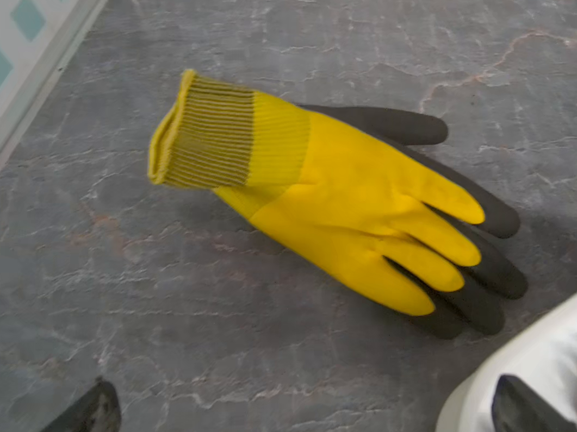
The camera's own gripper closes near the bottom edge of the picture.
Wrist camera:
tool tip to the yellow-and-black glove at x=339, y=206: 14.4 centimeters.
